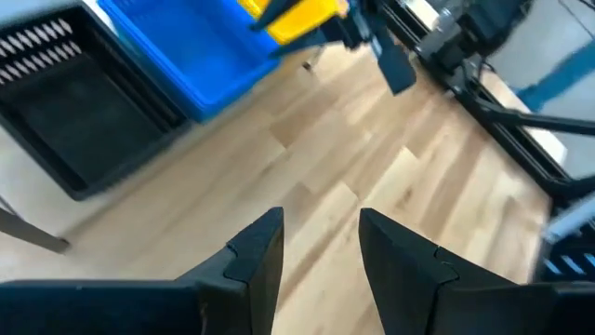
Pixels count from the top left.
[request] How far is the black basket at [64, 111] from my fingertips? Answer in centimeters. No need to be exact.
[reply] 33cm
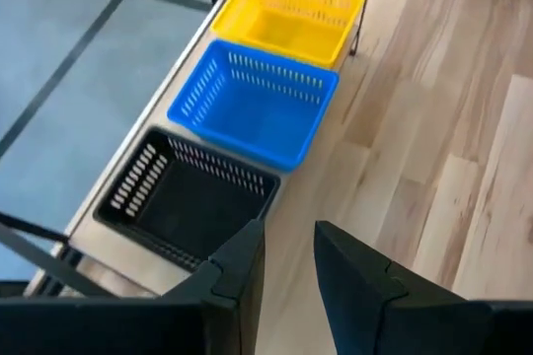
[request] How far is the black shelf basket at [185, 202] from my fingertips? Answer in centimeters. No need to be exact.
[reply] 30cm
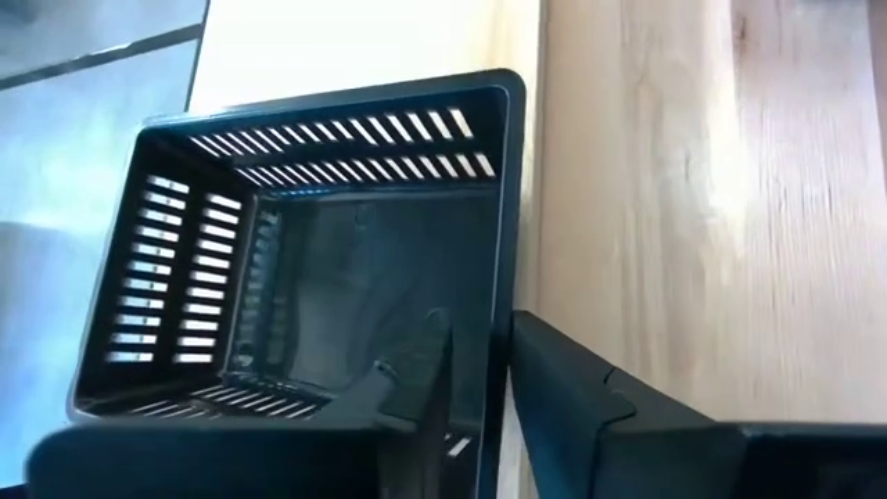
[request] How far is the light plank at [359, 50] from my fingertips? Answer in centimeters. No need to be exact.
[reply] 19cm
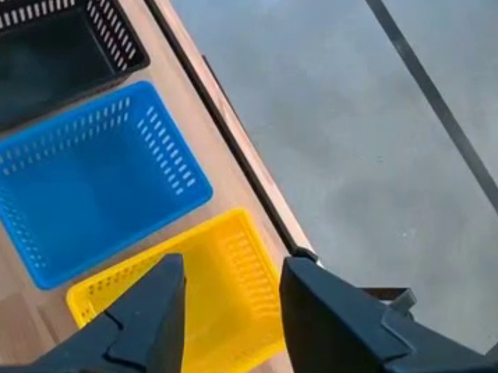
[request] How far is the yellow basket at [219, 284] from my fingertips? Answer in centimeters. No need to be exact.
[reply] 33cm
